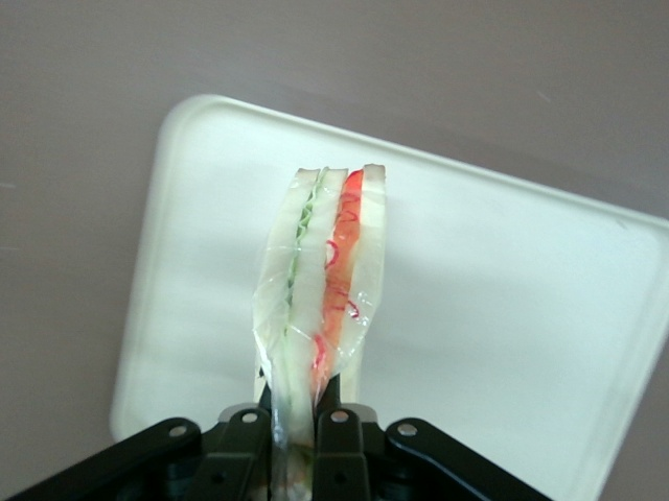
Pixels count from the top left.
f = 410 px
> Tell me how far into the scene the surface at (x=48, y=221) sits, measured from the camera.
Its depth is about 27.5 centimetres.
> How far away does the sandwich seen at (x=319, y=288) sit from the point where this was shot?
It's 13.9 centimetres away.
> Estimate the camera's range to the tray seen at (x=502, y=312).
It's 30.1 centimetres away.
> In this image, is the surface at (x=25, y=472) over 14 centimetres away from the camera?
yes
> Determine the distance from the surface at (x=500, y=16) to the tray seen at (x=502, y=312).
My estimate is 20.4 centimetres.
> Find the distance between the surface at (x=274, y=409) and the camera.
The depth is 12.5 centimetres.
